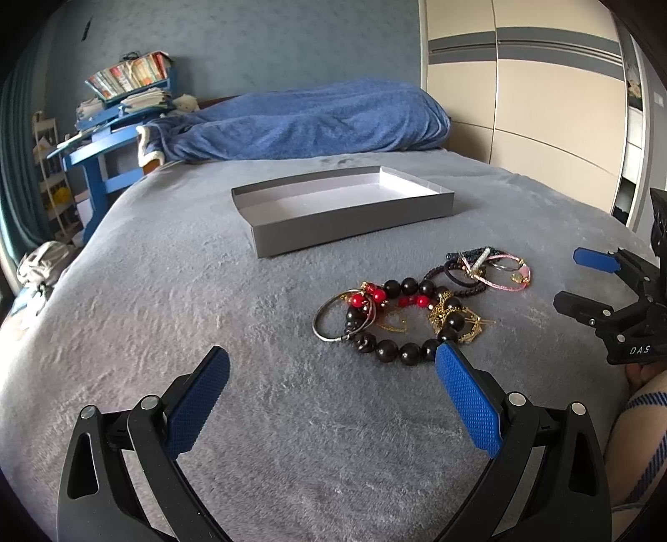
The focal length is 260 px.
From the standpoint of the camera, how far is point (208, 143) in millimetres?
833

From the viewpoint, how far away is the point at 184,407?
0.066 meters

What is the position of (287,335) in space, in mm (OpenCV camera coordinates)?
(-32, 42, 173)

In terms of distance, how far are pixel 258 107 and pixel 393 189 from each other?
38.44 inches

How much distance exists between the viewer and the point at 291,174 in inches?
22.95

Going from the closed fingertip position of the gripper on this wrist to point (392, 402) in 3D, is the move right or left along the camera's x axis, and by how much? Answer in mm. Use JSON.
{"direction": "right", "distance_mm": 33}

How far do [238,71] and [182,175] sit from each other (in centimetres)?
122.4

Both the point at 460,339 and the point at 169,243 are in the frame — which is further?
the point at 169,243

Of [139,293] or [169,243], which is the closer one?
[139,293]

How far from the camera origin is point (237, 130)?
0.876 m

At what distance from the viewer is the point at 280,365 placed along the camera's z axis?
0.151 meters

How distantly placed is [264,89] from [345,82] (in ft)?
2.055

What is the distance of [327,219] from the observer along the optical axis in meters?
0.263

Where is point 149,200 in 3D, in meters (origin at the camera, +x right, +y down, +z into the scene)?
(-0.424, -0.173, 0.464)

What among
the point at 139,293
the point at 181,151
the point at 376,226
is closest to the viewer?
the point at 139,293

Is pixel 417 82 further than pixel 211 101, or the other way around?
pixel 417 82

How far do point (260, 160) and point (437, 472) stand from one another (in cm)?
98.2

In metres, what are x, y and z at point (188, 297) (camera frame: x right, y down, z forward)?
(-0.132, 0.020, 0.208)

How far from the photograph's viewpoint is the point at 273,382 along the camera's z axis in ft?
0.459

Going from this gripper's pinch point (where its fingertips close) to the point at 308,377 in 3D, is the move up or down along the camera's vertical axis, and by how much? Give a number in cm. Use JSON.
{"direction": "down", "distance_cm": 2.6}

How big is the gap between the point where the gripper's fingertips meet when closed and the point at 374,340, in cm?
3.8

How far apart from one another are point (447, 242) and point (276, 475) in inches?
11.37

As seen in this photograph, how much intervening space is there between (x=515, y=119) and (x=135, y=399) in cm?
181.3

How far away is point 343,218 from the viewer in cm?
27.1

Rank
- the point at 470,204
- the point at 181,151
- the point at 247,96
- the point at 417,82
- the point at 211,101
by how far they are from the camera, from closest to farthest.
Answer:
the point at 470,204, the point at 181,151, the point at 247,96, the point at 211,101, the point at 417,82

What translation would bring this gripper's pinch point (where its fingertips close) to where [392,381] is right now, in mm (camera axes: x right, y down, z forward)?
(35, 27, 9)

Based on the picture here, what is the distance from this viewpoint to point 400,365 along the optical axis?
0.149 metres
